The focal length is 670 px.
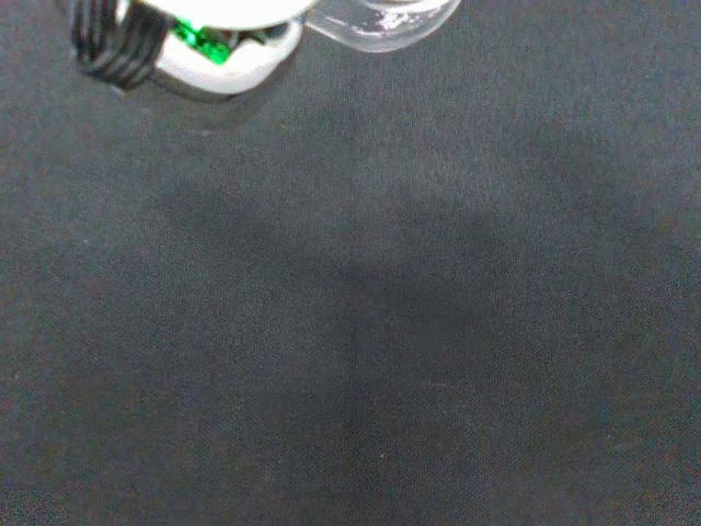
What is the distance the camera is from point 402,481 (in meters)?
0.168

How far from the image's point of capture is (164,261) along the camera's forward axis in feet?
0.590

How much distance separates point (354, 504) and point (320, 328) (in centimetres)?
4.5

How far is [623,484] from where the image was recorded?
17.9 centimetres

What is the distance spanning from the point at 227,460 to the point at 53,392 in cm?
4.5

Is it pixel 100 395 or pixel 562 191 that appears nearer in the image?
pixel 100 395

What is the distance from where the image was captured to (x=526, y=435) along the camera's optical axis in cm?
17.8

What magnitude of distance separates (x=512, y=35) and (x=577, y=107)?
1.36 inches

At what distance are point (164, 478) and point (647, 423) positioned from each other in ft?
0.424

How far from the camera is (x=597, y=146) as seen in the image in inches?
8.62

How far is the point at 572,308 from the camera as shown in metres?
0.195

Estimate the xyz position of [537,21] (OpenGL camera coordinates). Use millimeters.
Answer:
(65, 86, -238)

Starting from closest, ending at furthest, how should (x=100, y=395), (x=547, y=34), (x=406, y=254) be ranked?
1. (x=100, y=395)
2. (x=406, y=254)
3. (x=547, y=34)

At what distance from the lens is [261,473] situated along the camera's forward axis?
16.3cm

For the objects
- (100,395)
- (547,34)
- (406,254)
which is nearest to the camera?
(100,395)

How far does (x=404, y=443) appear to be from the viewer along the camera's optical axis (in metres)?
0.172

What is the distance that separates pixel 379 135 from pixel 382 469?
0.099 meters

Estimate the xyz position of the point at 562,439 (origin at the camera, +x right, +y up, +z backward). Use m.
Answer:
(0.055, -0.047, -0.179)

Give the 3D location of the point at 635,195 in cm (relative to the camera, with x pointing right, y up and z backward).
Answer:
(9.0, 2.2, -21.5)

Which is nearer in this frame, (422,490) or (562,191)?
(422,490)

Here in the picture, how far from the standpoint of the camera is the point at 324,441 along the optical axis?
169mm

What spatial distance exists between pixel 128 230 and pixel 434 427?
0.318 feet

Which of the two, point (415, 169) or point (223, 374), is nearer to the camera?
point (223, 374)
